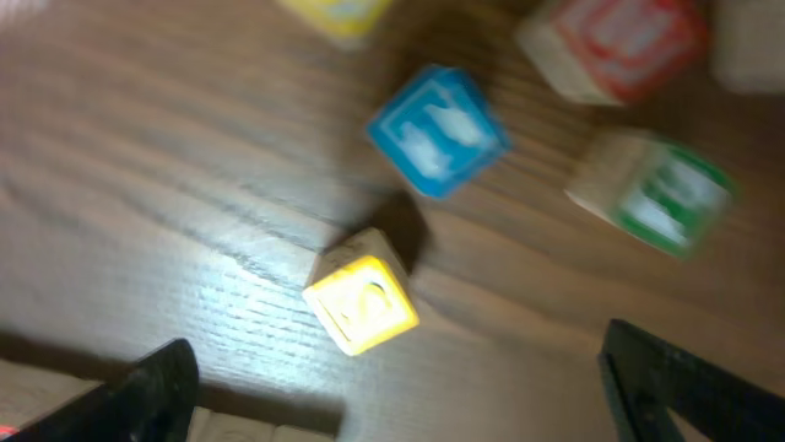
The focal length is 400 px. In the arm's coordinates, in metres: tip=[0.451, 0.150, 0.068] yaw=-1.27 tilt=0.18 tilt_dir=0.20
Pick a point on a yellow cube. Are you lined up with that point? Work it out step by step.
Yellow cube: at (362, 305)
Spot straight below the gripper: (386, 291)
Offset right in the image: about -0.008 m
Offset up in the image: about -0.005 m
Image right, in the arm's axes = (cos(yaw), sin(yaw)) = (cos(-1.27), sin(-1.27)) = (0.296, -0.955)
Image up, in the arm's axes = (-sin(yaw), cos(yaw)) = (0.955, 0.296)
Move = offset right * image right + offset up * image up = -0.008 * (0.296, -0.955) + (-0.005) * (0.955, 0.296) = (-0.007, 0.006) m
Goal = tip + move = (0.451, 0.150) + (-0.007, 0.006) = (0.444, 0.156) m
Length of the move = sqrt((-0.007)^2 + 0.006^2) = 0.009 m
Lined up (within 0.02 m)? 0.009 < 0.02, so yes
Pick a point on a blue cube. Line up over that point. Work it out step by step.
Blue cube: at (438, 128)
Spot straight below the gripper: (386, 291)
Offset right in the image: about 0.016 m
Offset up in the image: about 0.054 m
Image right, in the arm's axes = (cos(yaw), sin(yaw)) = (cos(-1.27), sin(-1.27)) = (0.296, -0.955)
Image up, in the arm's axes = (-sin(yaw), cos(yaw)) = (0.955, 0.296)
Move = offset right * image right + offset up * image up = 0.016 * (0.296, -0.955) + 0.054 * (0.955, 0.296) = (0.056, 0.001) m
Goal = tip + move = (0.451, 0.150) + (0.056, 0.001) = (0.507, 0.151) m
Length of the move = sqrt(0.056^2 + 0.001^2) = 0.056 m
Already lined up (within 0.02 m)? 0.056 >= 0.02, so no
